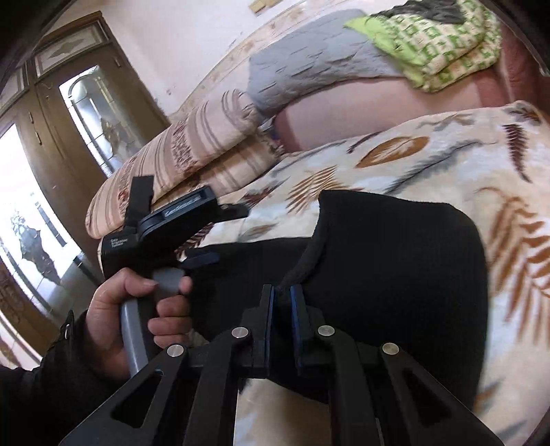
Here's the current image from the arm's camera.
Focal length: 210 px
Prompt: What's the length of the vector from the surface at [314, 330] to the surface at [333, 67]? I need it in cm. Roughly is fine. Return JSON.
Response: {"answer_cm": 66}

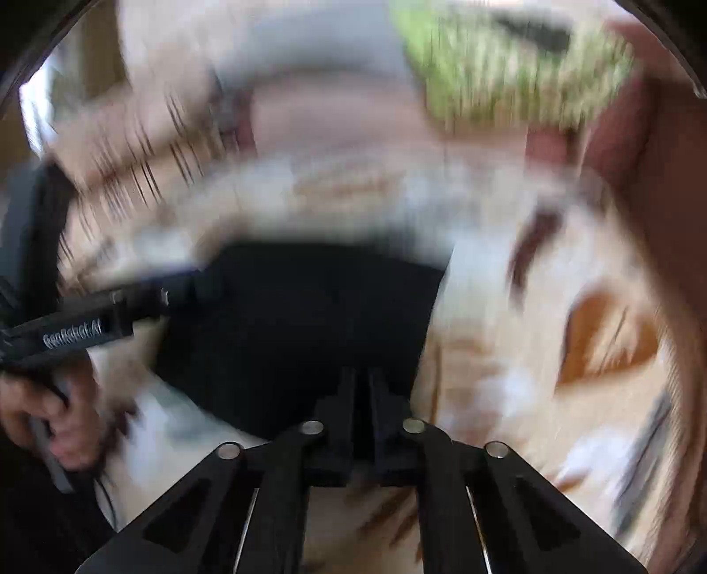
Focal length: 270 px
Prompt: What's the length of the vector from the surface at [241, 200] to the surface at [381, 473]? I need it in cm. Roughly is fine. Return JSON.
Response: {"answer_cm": 38}

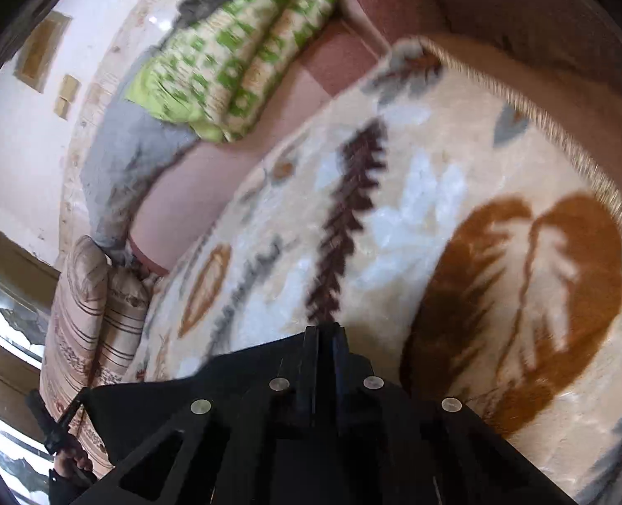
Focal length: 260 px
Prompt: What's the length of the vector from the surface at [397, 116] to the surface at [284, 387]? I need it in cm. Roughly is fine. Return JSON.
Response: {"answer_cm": 24}

